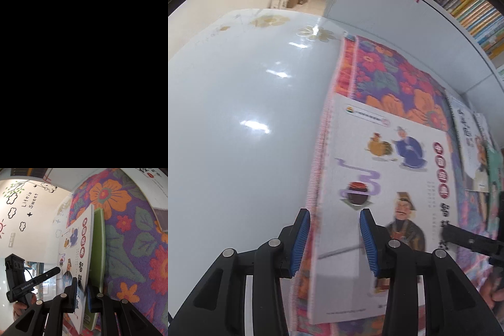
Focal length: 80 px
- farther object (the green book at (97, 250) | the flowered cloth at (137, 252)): green book
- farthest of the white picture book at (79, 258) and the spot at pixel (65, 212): spot at pixel (65, 212)
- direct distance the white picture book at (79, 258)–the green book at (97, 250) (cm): 3
